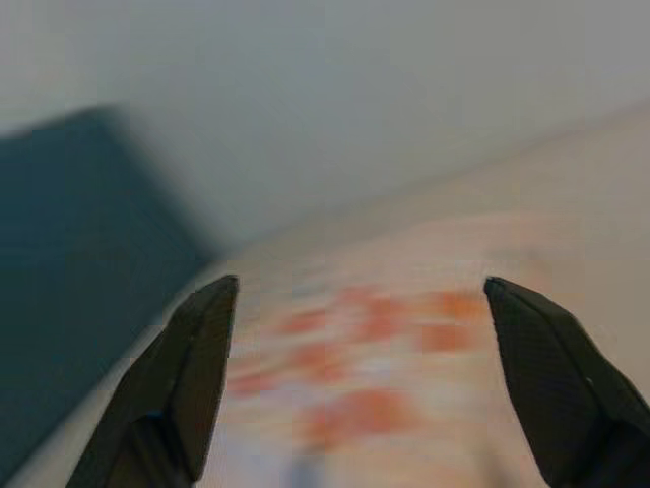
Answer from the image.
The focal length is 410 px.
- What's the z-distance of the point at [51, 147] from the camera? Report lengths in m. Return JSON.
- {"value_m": 0.788}
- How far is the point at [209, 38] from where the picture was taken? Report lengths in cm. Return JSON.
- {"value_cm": 84.3}
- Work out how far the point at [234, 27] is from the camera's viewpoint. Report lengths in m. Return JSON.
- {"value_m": 0.822}
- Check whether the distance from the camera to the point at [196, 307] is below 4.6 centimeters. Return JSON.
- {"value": false}
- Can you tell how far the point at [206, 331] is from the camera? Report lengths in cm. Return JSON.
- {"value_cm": 8.6}
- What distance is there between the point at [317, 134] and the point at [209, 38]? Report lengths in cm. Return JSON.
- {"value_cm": 29.4}
